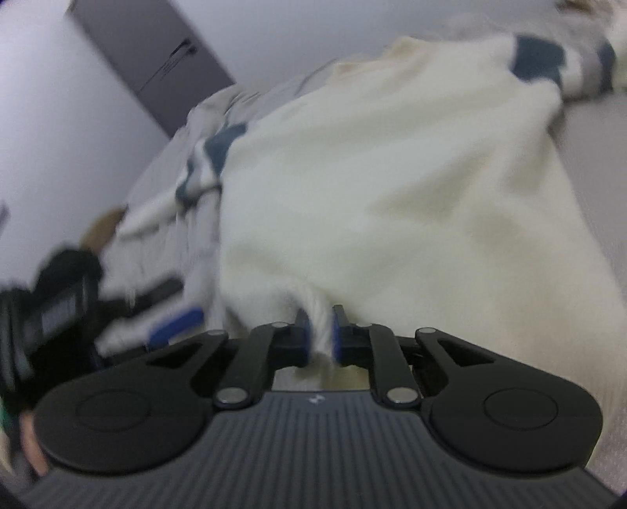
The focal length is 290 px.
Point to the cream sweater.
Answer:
[391,188]

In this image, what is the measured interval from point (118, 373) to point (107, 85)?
8.882ft

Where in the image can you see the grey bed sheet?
(587, 133)

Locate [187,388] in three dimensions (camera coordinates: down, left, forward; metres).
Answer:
(0.033, 0.031, 0.060)

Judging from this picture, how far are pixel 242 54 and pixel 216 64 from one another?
0.224 metres

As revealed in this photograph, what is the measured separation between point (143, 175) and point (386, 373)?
134.3 cm

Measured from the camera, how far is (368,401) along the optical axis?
0.200 feet

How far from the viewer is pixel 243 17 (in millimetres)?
1087

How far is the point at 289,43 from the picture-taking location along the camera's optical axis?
3.820 ft

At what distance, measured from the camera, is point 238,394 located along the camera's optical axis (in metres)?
0.060

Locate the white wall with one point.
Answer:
[59, 137]

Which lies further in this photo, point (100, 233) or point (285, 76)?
point (285, 76)

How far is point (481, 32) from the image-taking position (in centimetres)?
39.9

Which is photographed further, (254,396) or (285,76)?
(285,76)

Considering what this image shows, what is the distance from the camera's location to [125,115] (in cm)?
188.1

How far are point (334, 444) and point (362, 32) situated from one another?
4.470 feet

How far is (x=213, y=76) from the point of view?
4.918 ft

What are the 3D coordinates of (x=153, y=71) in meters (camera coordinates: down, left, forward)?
(-1.282, 1.181, 1.578)

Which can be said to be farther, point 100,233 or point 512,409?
point 100,233

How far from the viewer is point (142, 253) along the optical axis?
1.951 ft
